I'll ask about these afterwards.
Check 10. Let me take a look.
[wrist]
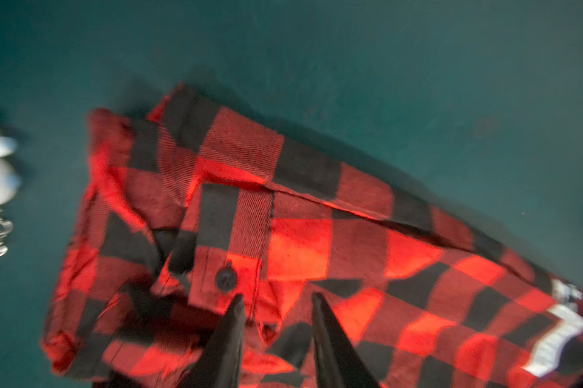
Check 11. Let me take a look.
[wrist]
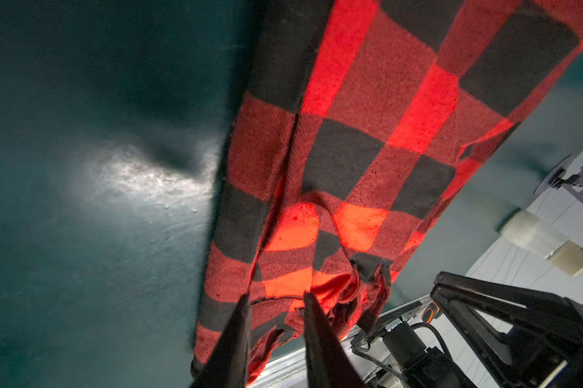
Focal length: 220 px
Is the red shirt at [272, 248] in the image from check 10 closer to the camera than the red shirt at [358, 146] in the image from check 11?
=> no
